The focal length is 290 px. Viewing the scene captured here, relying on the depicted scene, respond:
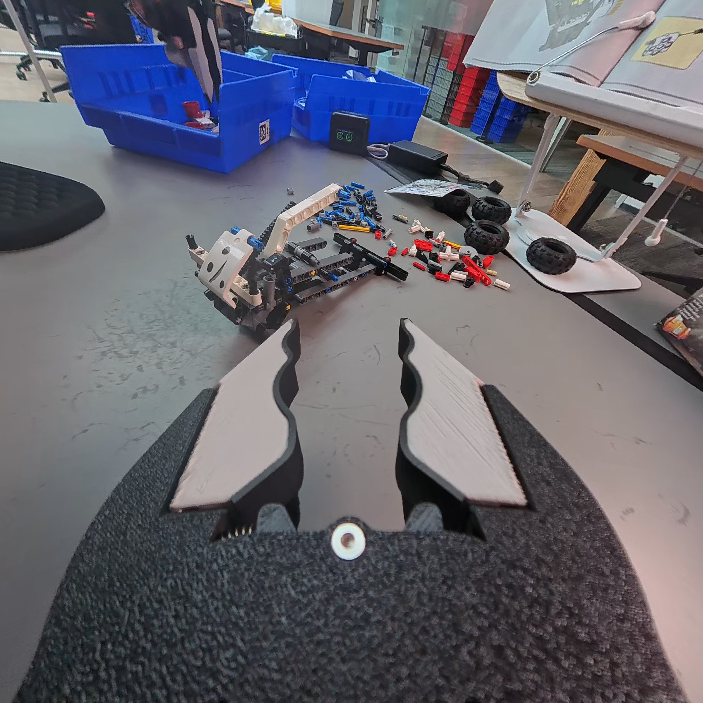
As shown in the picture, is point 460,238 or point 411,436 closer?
point 411,436

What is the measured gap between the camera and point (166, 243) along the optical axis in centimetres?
30.3

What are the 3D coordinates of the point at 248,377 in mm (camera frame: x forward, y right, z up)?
(96, -34, -9)

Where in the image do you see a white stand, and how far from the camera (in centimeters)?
(615, 100), 28.4 centimeters

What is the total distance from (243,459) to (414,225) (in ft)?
1.329

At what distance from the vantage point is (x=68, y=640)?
0.143 feet

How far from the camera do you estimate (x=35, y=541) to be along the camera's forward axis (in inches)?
5.37

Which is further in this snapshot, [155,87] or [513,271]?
[155,87]

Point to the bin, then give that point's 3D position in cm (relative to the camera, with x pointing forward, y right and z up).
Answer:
(171, 140), at (40.5, -24.7, 29.0)

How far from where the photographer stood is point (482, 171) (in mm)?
3035

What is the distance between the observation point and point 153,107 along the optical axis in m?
0.498

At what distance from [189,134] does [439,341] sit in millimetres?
422

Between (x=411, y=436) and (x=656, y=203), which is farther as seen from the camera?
(x=656, y=203)

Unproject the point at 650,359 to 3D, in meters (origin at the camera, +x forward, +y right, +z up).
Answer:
(0.292, 0.296, -0.008)

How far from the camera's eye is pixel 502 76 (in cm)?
37.3

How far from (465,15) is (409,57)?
1.037 meters

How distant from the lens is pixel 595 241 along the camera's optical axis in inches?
89.61

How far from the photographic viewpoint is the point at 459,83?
4.118 m

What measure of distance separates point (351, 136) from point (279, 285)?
0.515 m

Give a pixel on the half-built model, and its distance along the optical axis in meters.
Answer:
(274, 266), 0.189 meters
